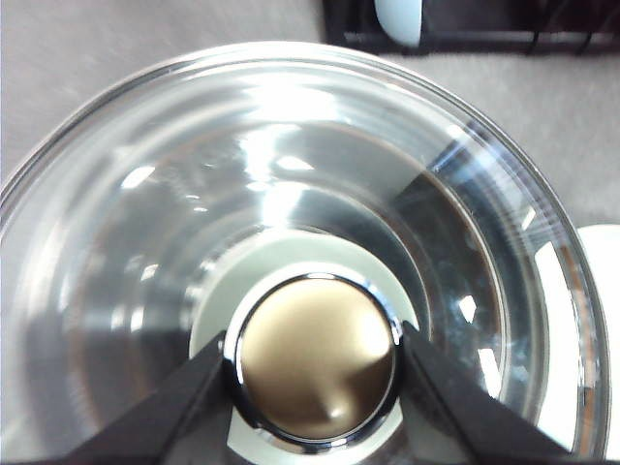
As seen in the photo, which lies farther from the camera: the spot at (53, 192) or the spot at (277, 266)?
the spot at (53, 192)
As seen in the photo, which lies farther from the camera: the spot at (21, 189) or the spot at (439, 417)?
the spot at (21, 189)
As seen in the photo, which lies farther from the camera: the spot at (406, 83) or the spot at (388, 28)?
the spot at (388, 28)
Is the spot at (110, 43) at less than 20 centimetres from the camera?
no
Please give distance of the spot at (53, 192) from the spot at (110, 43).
25.4 centimetres
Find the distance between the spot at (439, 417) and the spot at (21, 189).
16.1 centimetres
